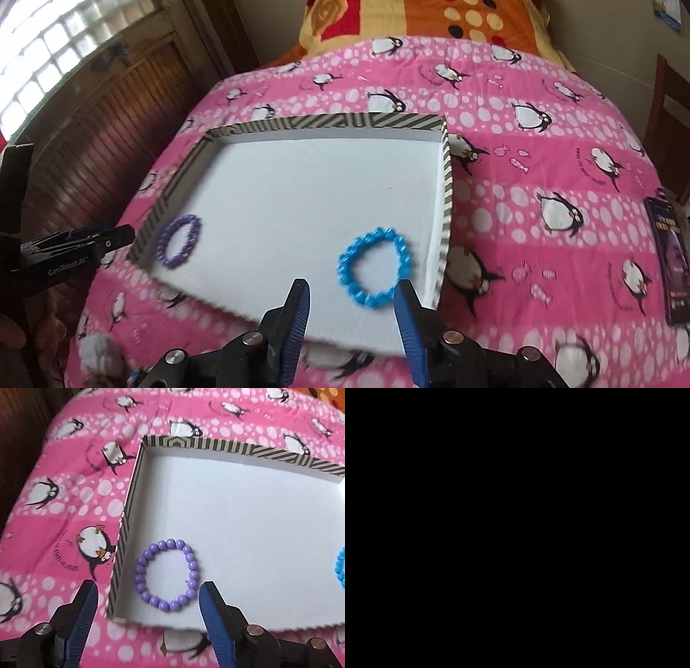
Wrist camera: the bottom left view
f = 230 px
Say the depth of the spot at column 73, row 472.
(a) 51.0cm
(b) 27.0cm
Answer: b
Work out how far the spot at column 112, row 609 is from the camera's viewpoint.
(a) 30.0cm
(b) 9.7cm
(c) 17.1cm
Answer: c
Estimate how far the spot at column 167, row 434 lies from the spot at column 2, row 403 in the physical scene.
(a) 20.6cm
(b) 33.5cm
Answer: b
Depth check: is the spot at column 301, row 530 in front of the spot at column 2, row 403 from the camera's point of view?
(a) Yes
(b) No
Answer: a
If you measured from the camera, would the spot at column 140, row 605 or the spot at column 167, row 434 be closer?
(a) the spot at column 140, row 605
(b) the spot at column 167, row 434
Answer: a
What's the camera's distance to the spot at column 60, row 584?
(a) 20.0cm
(b) 9.5cm
Answer: a
Now find how far the spot at column 140, row 605 is from the spot at column 60, row 584.
(a) 3.9cm
(b) 8.4cm
Answer: b
